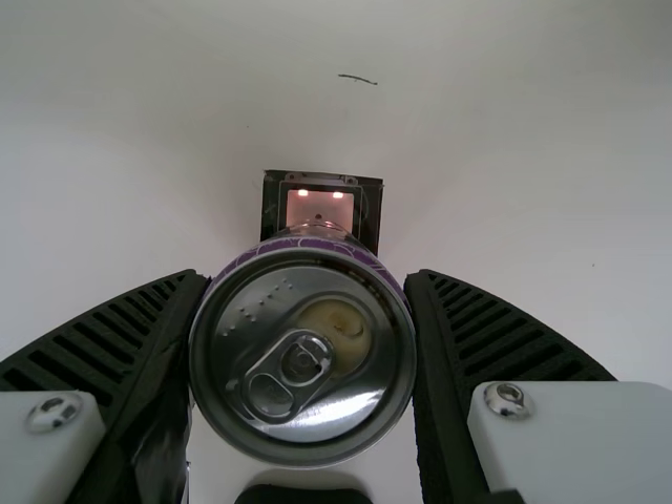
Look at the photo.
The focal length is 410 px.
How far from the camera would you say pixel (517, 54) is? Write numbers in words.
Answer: twenty-four centimetres
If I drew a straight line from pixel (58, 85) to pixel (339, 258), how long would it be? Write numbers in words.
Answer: twenty-two centimetres
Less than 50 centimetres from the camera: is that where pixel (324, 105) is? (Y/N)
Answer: Y
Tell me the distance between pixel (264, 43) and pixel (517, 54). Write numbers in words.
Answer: fifteen centimetres
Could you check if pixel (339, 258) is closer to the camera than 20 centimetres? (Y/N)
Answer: Y
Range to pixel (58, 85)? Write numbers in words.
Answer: twenty-three centimetres
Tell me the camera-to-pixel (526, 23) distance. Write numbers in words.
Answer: twenty-four centimetres
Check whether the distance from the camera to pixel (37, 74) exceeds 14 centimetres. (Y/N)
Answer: Y
